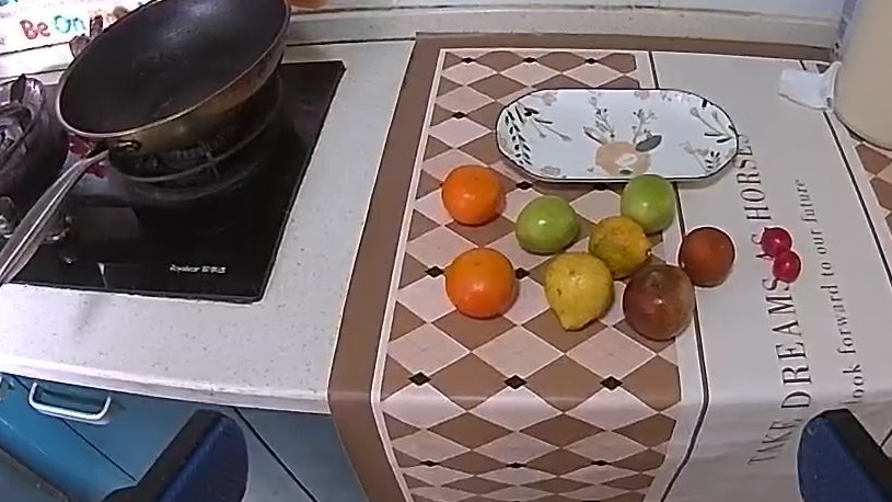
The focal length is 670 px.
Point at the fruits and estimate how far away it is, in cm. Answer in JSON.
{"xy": [580, 294], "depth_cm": 58.3}
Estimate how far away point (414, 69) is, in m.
0.889
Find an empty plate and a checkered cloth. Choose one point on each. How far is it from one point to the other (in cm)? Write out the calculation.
Empty plate: pixel (616, 135), depth ≈ 77.9 cm
Checkered cloth: pixel (525, 383), depth ≈ 57.3 cm
Gap across the image ≈ 26.3 cm
Depth gap = 77.9 - 57.3 = 20.6 cm
Straight-line distance = √(gap across the image² + depth gap²) = √(26.3² + 20.6²) = 33.4 cm
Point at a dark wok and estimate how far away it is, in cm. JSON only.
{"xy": [177, 69], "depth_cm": 78.7}
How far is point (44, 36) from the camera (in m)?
0.922
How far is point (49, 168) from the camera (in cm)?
81.0
